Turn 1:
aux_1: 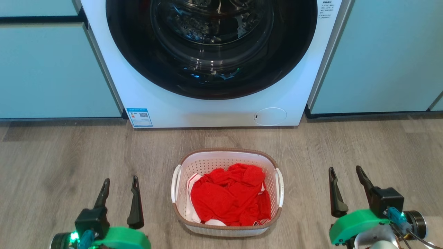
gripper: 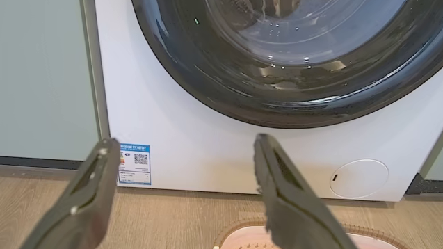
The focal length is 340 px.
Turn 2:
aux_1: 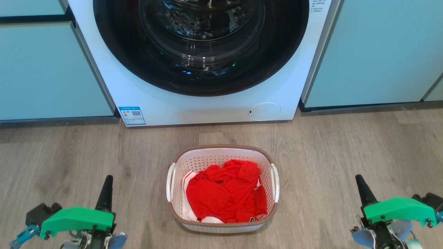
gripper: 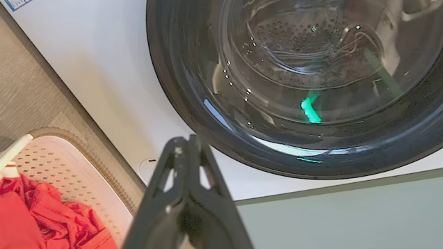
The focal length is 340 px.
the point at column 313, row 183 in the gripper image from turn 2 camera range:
26.1 inches
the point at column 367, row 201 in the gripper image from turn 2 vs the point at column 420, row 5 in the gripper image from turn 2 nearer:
the point at column 420, row 5 in the gripper image from turn 2
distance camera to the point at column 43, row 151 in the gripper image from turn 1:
26.4 inches
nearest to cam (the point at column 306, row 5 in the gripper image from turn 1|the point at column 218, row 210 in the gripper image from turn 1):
the point at column 306, row 5 in the gripper image from turn 1
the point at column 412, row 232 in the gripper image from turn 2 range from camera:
29.0 inches
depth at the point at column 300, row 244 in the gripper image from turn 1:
3.0 inches
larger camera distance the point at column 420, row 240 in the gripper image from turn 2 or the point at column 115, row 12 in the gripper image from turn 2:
the point at column 420, row 240 in the gripper image from turn 2
